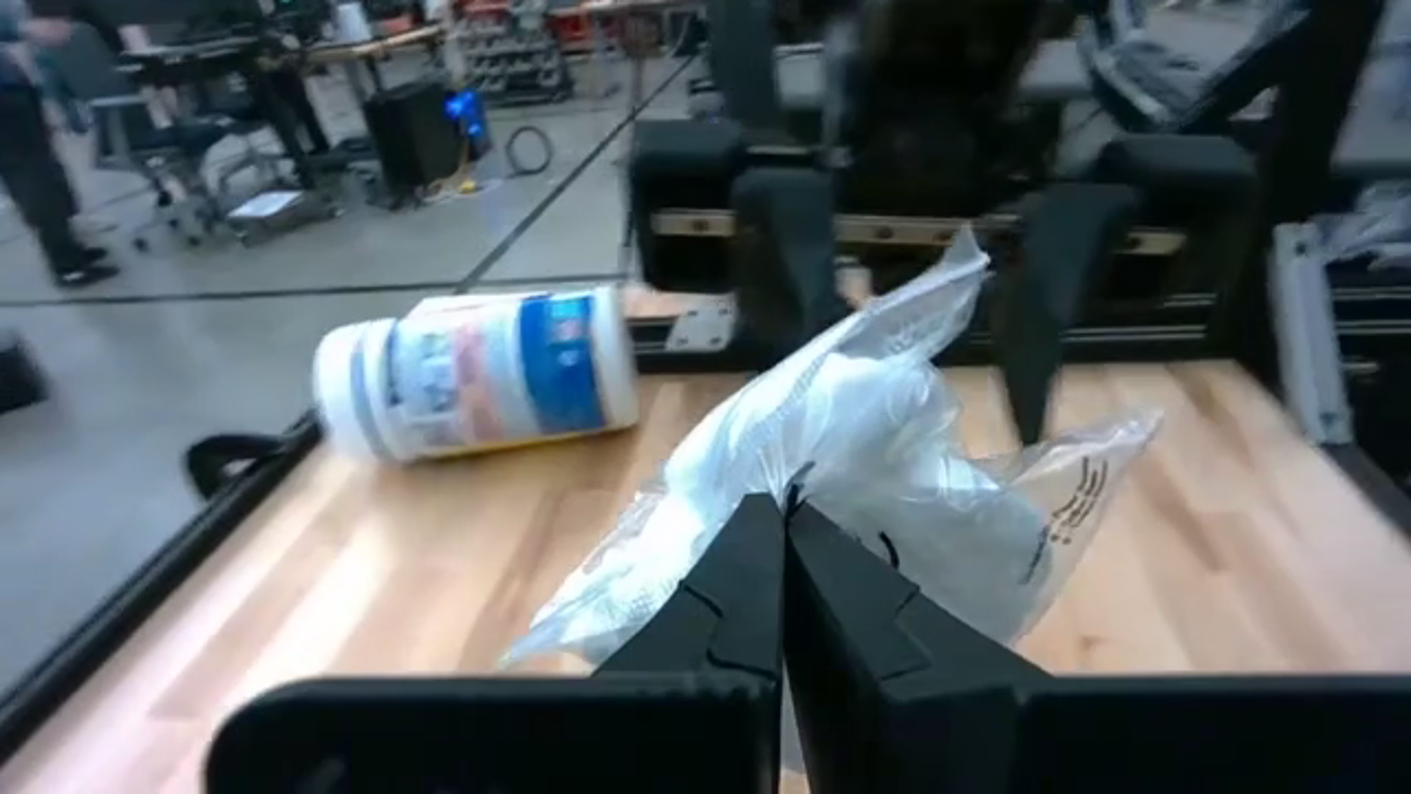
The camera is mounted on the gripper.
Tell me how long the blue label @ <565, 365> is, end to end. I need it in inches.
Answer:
3.7 inches.
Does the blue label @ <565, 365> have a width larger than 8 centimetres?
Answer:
No.
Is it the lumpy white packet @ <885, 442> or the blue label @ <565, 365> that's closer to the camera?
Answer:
The lumpy white packet.
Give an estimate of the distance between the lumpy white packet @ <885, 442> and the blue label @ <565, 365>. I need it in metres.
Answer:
0.397 metres.
